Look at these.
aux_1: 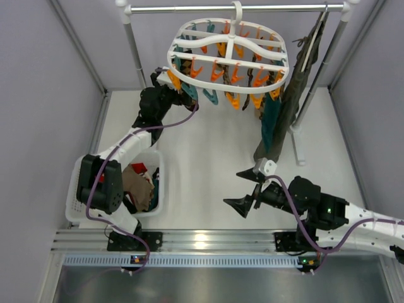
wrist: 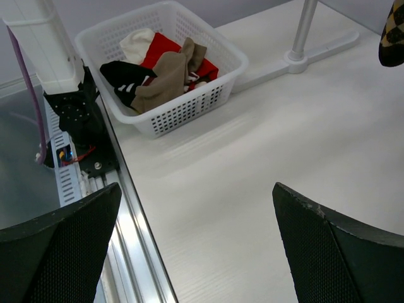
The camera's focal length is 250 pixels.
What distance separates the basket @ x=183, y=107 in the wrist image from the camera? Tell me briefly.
Around 0.456 m.
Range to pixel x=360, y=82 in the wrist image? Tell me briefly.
Roughly 0.543 m from the viewpoint.
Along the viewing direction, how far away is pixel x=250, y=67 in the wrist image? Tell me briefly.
Maybe 0.603 m.
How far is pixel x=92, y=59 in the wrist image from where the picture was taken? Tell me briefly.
Roughly 0.537 m.
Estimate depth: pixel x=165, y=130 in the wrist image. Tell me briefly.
About 0.491 m.
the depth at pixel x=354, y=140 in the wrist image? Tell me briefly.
Roughly 0.461 m.
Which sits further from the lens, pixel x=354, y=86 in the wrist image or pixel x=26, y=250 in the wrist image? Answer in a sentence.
The farther one is pixel x=354, y=86 in the wrist image.
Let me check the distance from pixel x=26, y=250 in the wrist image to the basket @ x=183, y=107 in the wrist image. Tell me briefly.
About 0.404 m apart.
